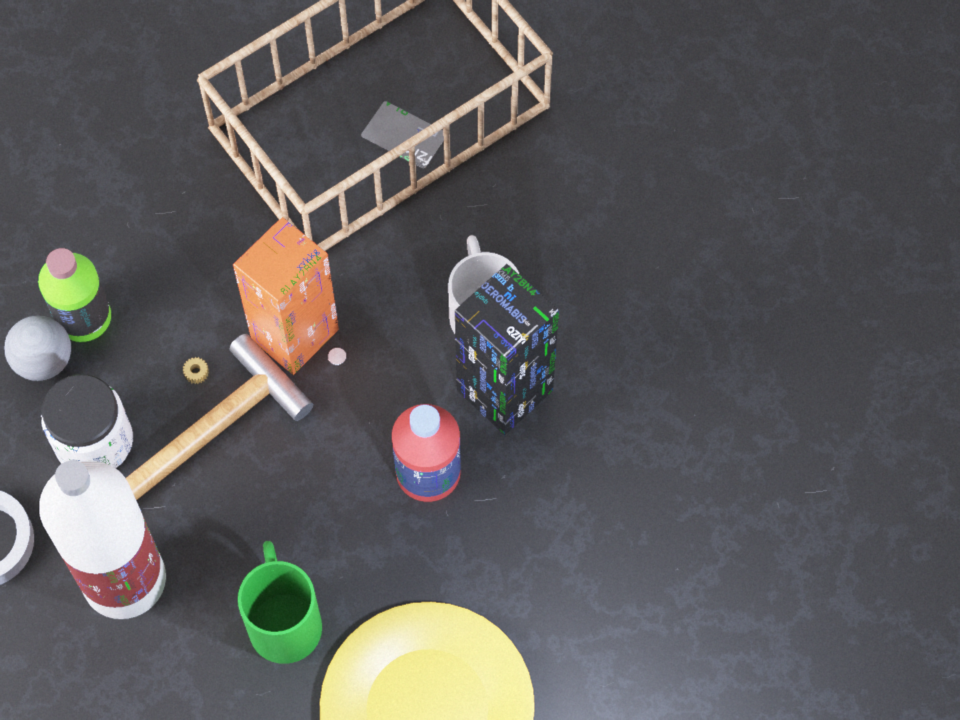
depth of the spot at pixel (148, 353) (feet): 8
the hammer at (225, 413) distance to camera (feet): 8
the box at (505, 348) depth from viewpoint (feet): 7
